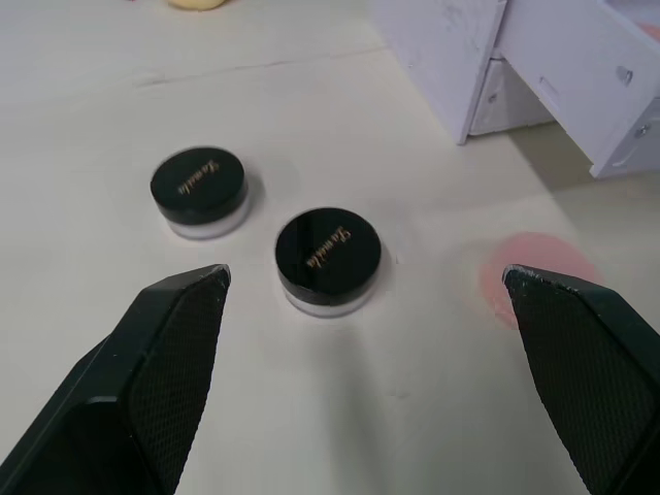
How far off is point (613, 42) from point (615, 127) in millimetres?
33

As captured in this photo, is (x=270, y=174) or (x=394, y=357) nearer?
(x=394, y=357)

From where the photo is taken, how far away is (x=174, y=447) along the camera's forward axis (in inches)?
2.68

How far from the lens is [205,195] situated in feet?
0.77

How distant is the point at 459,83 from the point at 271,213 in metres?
0.15

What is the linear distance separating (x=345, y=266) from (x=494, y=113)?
0.514 feet

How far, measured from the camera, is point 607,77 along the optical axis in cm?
16.5

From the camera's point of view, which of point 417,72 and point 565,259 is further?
point 417,72

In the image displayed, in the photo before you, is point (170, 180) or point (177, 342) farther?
point (170, 180)

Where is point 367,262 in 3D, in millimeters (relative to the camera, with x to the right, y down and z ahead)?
(19, 8, 208)

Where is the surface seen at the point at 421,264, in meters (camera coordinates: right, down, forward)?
(0.052, 0.010, 0.232)

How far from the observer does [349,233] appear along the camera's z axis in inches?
8.57

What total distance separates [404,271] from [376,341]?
1.80 inches

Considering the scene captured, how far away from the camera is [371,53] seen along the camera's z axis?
0.37m

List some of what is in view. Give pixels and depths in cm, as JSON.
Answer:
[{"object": "compacts", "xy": [328, 257], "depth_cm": 20.9}]

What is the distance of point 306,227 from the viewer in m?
0.22

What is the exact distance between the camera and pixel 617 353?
6.2 centimetres

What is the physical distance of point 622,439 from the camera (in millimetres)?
61
